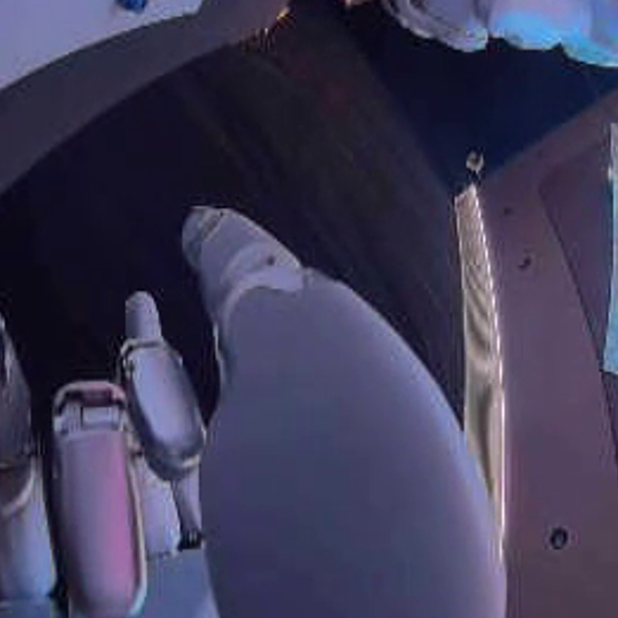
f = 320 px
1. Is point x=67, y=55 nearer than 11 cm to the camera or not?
no
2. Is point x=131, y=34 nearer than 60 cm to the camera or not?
yes
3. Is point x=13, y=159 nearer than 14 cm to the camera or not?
no
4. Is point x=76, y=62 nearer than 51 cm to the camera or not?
yes
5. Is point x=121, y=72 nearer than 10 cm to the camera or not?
no
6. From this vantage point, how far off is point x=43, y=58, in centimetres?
I'd estimate 15.9 cm.
